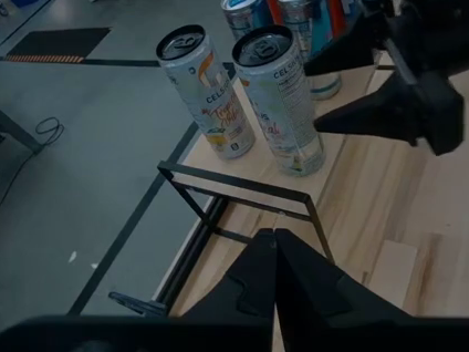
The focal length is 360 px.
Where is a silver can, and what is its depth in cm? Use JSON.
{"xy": [190, 63], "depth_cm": 34.0}
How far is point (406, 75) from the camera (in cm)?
27.7
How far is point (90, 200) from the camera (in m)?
2.009
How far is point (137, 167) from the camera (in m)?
2.035
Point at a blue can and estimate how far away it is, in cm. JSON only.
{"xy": [245, 6], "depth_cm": 39.7}
